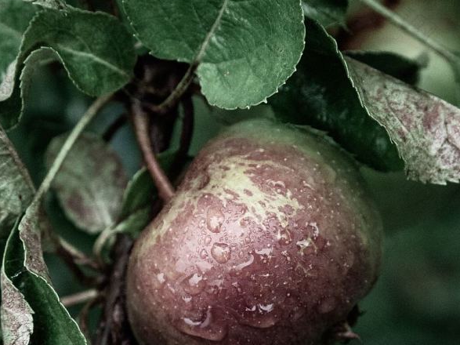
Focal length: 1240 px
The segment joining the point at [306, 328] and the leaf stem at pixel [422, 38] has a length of 3.3 in.
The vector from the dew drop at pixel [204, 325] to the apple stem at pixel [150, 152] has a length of 1.7 in.
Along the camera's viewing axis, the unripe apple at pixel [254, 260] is 10.4 in out.
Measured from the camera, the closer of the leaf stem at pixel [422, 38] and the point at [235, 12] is the point at [235, 12].
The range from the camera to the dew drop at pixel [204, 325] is 10.7 in.
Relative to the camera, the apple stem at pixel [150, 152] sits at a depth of 11.4 in.
